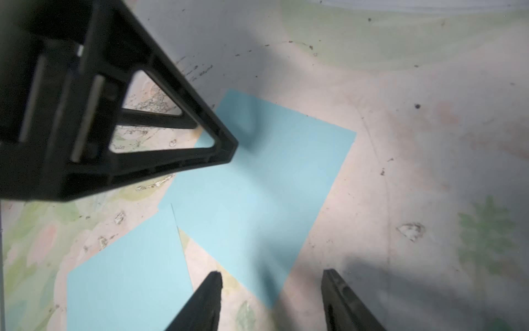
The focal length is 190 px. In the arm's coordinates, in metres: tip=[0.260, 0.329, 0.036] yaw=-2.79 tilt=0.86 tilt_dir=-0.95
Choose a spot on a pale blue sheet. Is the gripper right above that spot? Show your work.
Pale blue sheet: at (247, 206)
Spot straight below the gripper: (279, 272)
Gap right in the picture ≈ -0.023 m
Gap up in the picture ≈ 0.039 m
Picture right, in the arm's axes = (cos(yaw), sin(yaw)) = (cos(-2.79), sin(-2.79)) = (-0.939, -0.344)
Picture up, in the arm's axes = (-sin(yaw), cos(yaw)) = (0.344, -0.939)
Move = gap right × picture right + gap up × picture up = -0.023 × (-0.939, -0.344) + 0.039 × (0.344, -0.939) = (0.035, -0.029) m
Target = tip + move = (0.260, 0.329) + (0.035, -0.029) = (0.295, 0.300) m
Length of the move = √(0.035² + (-0.029)²) = 0.045 m
Lined up (within 0.02 m)? 0.045 ≥ 0.02, so no
